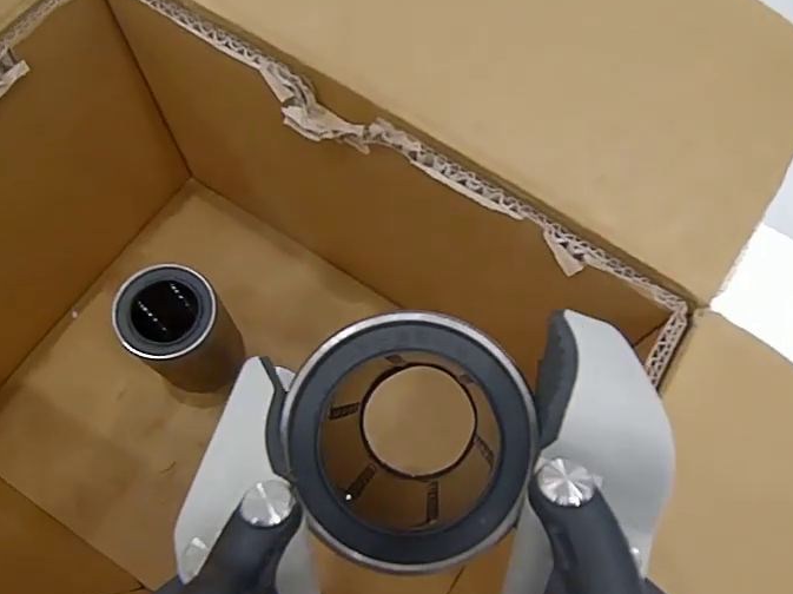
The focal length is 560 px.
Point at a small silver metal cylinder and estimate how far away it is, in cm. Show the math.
Location: (170, 317)
Edge pixels: (152, 366), (211, 287)
Apparent size = sqrt((211 - 152)**2 + (366 - 287)**2) = 99 px
True size ~ 4.8 cm
Distance from the camera = focal length * true size / apparent size = 560 * 4.8 / 99 = 27.2 cm
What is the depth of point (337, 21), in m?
0.222
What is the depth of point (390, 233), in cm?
28.6
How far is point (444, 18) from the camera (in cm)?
22.0
